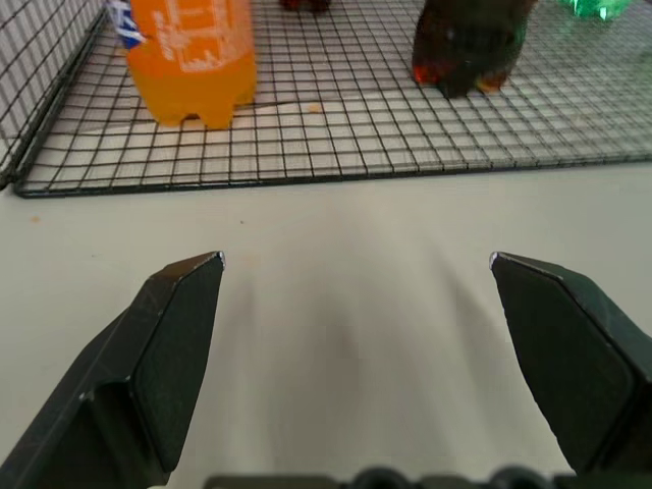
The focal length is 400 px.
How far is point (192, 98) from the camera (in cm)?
19.3
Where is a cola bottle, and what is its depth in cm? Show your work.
Pixel: (467, 40)
Edges: (414, 48), (521, 48)
Apparent size = 521 − 414 = 107 px
True size ≈ 5.7 cm
Depth = focal length × true size / apparent size = 400 × 5.7 / 107 = 21.3 cm
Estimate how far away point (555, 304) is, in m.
0.077
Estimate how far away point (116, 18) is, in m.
0.168
